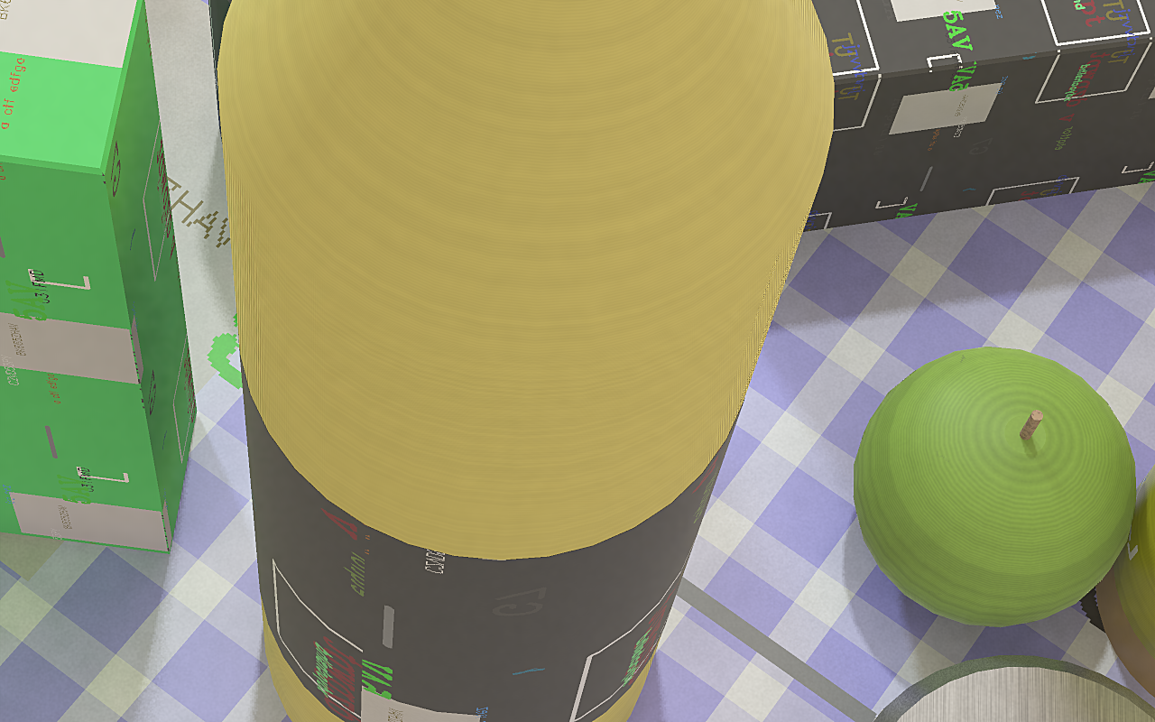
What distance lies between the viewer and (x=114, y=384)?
1.588ft

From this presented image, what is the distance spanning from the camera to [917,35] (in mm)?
557

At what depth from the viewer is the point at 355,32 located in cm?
32.0

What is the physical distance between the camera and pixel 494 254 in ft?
1.07

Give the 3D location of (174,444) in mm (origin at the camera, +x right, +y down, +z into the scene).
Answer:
(-88, 18, 547)

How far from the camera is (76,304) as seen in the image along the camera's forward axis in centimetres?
45.4

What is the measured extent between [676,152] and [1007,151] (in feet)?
0.95

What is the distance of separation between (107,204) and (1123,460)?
0.24 meters

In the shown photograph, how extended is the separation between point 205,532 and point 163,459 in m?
0.04

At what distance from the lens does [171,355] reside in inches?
20.58

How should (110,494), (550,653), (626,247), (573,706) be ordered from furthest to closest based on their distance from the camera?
(110,494), (573,706), (550,653), (626,247)

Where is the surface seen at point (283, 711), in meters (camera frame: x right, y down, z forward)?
(-0.065, 0.078, 0.552)

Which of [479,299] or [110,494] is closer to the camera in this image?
[479,299]

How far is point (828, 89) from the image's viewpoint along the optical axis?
0.36 meters

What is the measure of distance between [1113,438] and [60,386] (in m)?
0.22

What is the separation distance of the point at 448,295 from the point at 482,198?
1.6 centimetres

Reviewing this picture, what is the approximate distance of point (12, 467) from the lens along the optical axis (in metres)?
0.53

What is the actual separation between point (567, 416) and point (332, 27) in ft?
0.22

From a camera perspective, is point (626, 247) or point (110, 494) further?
point (110, 494)

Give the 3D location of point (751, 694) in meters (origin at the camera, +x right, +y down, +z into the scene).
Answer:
(0.039, 0.075, 0.563)

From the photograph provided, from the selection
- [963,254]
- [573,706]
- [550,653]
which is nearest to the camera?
[550,653]

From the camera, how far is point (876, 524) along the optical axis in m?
0.55
